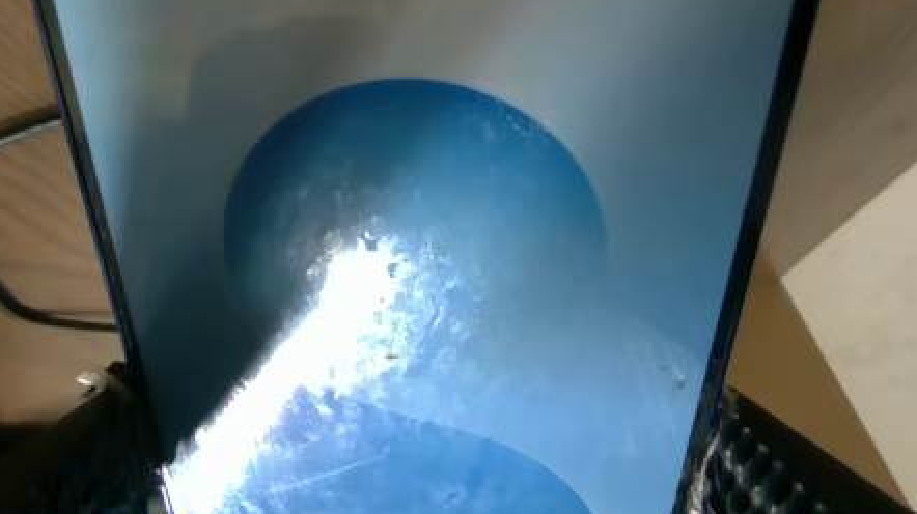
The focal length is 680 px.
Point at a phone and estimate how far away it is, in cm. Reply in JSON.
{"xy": [426, 27], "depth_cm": 6.7}
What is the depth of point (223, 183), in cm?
7.6
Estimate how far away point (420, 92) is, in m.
0.070
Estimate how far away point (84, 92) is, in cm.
7.2
